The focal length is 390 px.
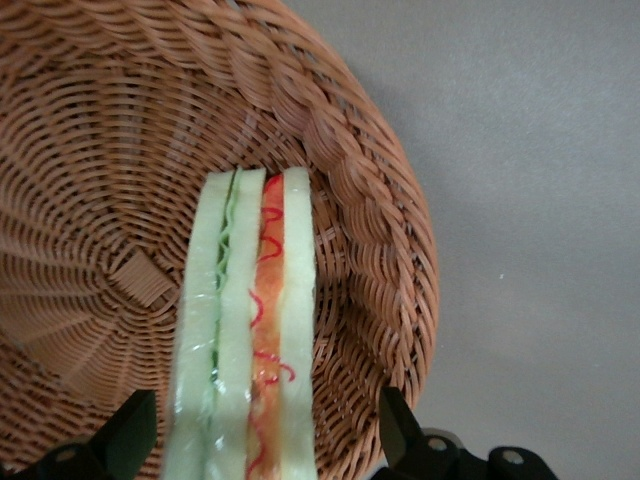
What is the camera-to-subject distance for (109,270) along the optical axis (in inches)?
8.17

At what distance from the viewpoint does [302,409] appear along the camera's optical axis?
13.1cm

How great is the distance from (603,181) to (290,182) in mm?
152

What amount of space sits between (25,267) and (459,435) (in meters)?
0.276

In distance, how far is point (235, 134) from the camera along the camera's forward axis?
6.90 inches

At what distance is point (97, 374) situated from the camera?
23.3cm

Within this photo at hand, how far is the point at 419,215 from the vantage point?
14.4 centimetres

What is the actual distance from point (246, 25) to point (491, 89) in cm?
11.3

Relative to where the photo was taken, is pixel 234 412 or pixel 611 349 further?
pixel 611 349

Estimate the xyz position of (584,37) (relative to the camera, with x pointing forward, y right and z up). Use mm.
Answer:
(167, 113, 90)

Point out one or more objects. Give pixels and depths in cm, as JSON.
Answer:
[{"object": "reddish-brown wicker basket", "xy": [101, 150], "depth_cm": 18.6}, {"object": "sandwich", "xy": [250, 310], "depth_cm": 14.0}]

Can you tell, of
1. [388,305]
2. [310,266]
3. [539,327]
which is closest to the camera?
[310,266]

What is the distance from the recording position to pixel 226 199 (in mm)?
163

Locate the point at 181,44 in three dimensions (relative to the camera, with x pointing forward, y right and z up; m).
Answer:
(0.156, -0.057, 0.081)

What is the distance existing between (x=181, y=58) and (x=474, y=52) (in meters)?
0.128

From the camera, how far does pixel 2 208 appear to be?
20.2cm

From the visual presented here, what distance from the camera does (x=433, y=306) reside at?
6.19 inches

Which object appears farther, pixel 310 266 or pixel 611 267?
pixel 611 267
